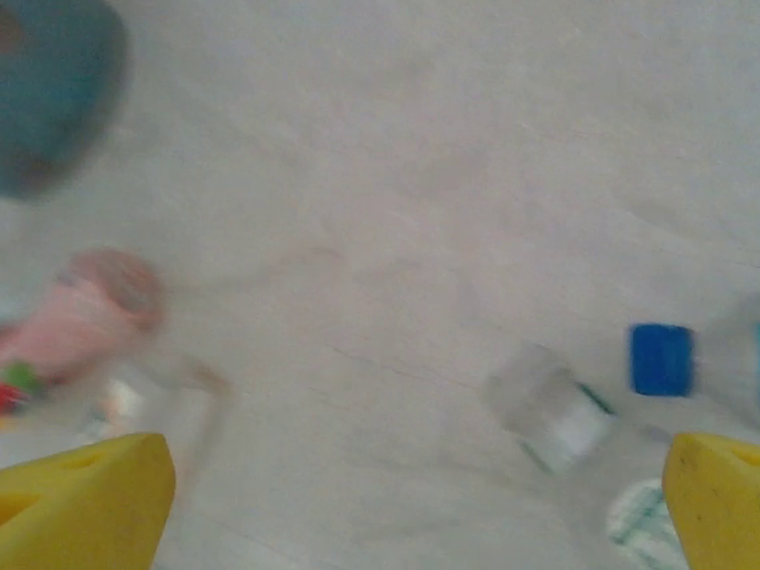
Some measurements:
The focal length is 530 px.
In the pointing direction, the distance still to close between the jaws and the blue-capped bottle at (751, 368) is 12.1 cm.
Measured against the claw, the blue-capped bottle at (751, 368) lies right.
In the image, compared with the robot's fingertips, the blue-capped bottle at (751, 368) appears higher.
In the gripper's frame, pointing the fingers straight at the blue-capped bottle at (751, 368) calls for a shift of 15.0 cm right and 7.2 cm down.
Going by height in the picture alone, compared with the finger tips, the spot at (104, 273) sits higher.
